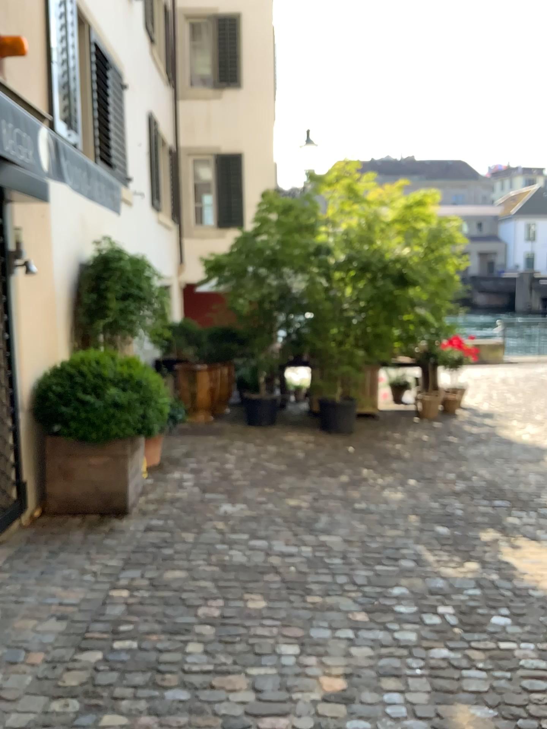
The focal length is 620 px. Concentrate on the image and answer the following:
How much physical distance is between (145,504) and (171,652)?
2.06 meters

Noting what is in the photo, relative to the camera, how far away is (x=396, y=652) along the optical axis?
261 cm

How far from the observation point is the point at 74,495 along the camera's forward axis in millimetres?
4301

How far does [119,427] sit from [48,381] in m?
0.58

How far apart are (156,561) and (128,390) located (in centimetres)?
130

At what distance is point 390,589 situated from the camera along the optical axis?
10.5 feet

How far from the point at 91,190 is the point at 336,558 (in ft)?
8.04

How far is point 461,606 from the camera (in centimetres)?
304

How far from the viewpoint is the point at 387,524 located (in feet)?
13.8

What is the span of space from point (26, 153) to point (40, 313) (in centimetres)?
219

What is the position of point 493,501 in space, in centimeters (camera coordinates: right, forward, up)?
(170, 480, -108)

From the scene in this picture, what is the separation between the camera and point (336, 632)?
9.04ft

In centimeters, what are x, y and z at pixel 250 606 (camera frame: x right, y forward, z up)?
(-12, 297, -118)

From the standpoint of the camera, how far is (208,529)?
402 centimetres

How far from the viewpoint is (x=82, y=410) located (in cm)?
419

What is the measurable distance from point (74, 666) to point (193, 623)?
557 millimetres

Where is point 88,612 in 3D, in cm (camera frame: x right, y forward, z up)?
(-87, 286, -116)

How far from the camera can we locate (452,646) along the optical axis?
267cm
